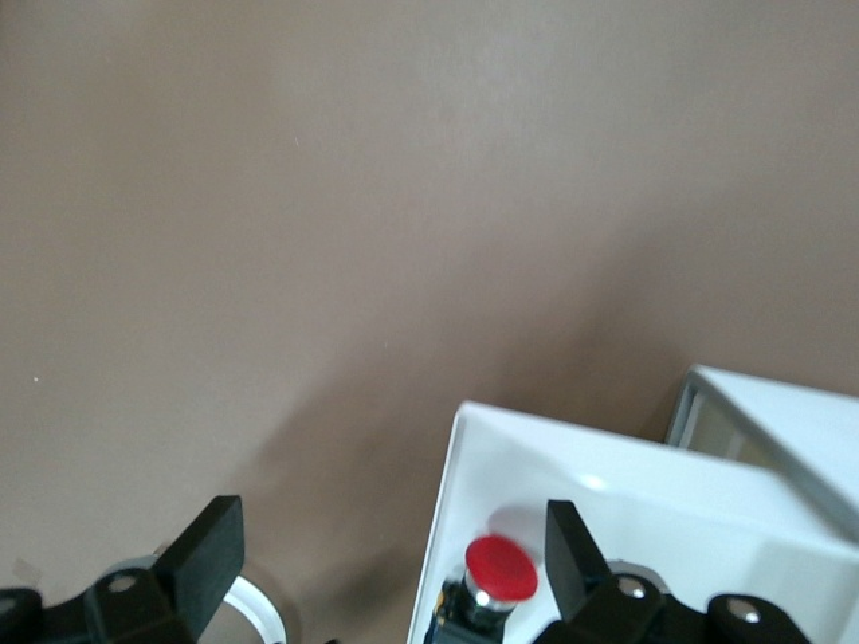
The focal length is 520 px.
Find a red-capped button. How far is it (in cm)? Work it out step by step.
Pixel: (502, 569)
Edges: (474, 541), (530, 597)
Size in the image = √((530 - 474)² + (597 - 541)²) = 79 px
Actual size ≈ 3.7 cm
Distance = focal length · actual size / size in the image = 520 · 3.7 / 79 = 24.4 cm
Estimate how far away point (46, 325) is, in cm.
45.3
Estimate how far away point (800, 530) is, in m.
0.218
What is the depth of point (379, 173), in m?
0.382
